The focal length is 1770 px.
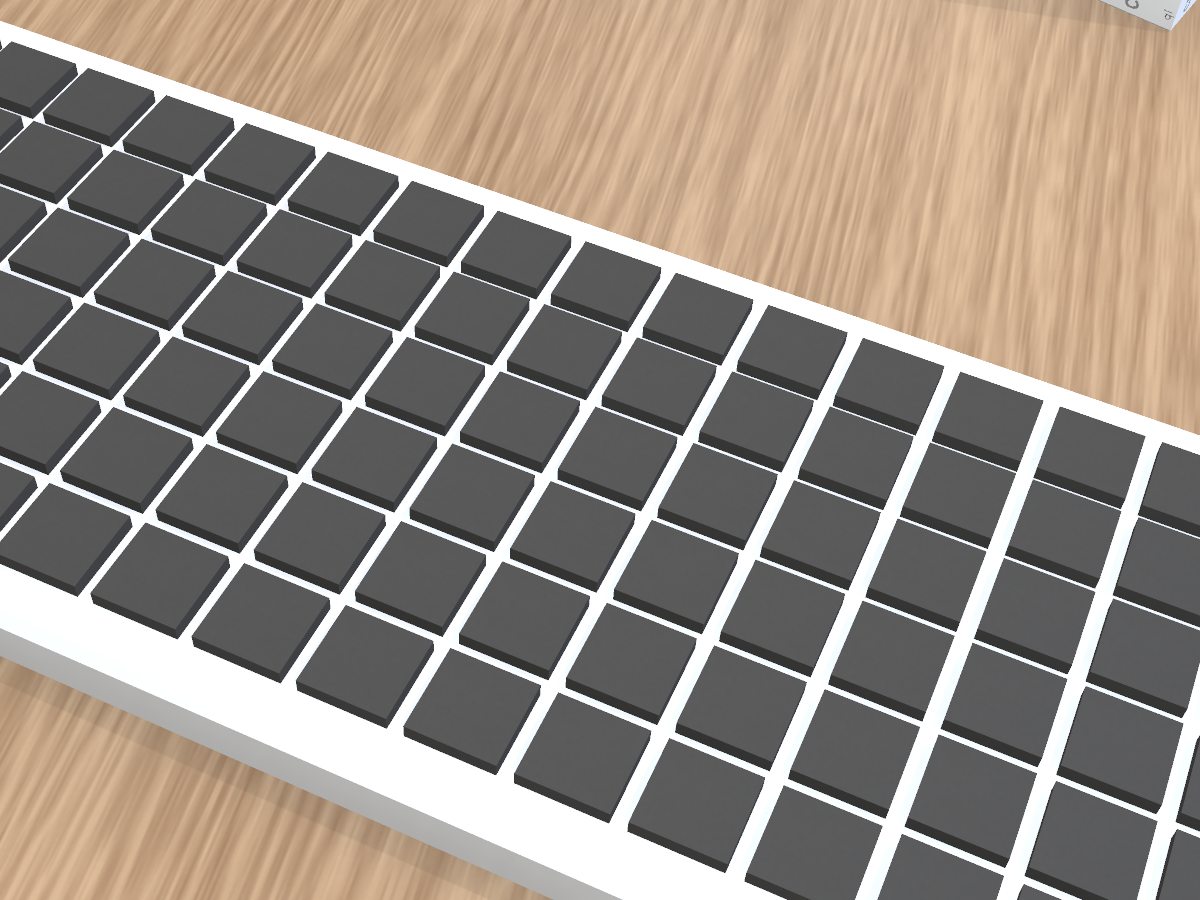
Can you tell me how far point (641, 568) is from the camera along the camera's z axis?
0.295 metres

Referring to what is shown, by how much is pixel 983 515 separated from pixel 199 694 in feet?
0.443

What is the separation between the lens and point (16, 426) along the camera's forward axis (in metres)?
0.308

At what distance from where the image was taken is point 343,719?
278 millimetres

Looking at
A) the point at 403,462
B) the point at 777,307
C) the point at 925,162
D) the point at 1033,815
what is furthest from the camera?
the point at 925,162

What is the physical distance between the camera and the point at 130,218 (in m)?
0.342

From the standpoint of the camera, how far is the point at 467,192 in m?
0.356

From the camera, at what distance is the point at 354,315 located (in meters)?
0.333

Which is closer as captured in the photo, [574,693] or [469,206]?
[574,693]

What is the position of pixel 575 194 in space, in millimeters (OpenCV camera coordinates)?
(-5, -54, 378)

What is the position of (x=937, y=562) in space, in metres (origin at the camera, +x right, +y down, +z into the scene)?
(0.057, 0.019, 0.299)

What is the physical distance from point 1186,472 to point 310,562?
0.154m

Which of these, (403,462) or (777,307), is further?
(777,307)

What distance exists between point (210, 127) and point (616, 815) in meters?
0.172

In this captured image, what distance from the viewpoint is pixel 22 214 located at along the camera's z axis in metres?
0.341

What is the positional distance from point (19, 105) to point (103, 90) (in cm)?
1.7

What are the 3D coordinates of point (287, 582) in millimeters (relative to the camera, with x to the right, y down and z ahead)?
(-51, 22, 290)

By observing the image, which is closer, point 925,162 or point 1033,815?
point 1033,815

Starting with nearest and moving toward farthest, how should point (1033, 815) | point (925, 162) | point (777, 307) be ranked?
1. point (1033, 815)
2. point (777, 307)
3. point (925, 162)

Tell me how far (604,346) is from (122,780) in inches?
4.49

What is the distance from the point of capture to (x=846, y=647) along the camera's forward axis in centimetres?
28.8

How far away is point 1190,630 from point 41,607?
18.9cm

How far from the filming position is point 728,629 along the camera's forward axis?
11.36 inches
